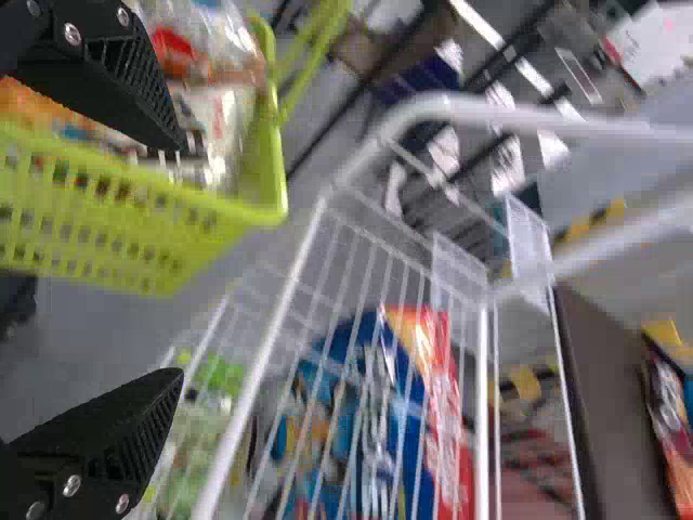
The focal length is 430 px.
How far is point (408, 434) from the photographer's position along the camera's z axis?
0.422 m

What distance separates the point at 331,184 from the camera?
448 millimetres

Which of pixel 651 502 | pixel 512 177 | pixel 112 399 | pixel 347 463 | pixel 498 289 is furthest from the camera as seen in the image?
pixel 512 177

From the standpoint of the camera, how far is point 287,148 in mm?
1912

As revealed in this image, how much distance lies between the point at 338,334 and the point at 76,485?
414 mm

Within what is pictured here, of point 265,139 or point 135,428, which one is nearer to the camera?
point 135,428

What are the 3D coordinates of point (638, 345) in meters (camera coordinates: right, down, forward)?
(0.833, 0.255, 1.227)

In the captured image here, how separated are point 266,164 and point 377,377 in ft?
0.817

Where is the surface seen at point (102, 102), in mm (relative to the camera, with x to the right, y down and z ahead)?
(-72, -45, 123)

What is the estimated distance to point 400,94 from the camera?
2532 millimetres

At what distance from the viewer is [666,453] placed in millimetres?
984

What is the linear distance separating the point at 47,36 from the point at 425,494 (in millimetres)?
430

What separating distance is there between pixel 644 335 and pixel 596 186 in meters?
0.827

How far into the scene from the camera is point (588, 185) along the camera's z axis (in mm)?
1932

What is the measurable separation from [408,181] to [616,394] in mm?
1567

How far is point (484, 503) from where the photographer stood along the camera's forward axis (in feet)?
1.278

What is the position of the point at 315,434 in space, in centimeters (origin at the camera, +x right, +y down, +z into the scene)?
(-3.7, 18.7, 44.8)

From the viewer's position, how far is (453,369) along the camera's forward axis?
46.7 centimetres

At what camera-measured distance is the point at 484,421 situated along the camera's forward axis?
44.0 centimetres

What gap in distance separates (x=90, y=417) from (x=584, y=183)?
2.195m

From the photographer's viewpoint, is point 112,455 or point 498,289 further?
point 498,289

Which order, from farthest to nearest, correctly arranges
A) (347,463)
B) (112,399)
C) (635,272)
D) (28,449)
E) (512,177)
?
(512,177) > (635,272) > (347,463) > (112,399) > (28,449)

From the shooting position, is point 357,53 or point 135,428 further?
point 357,53
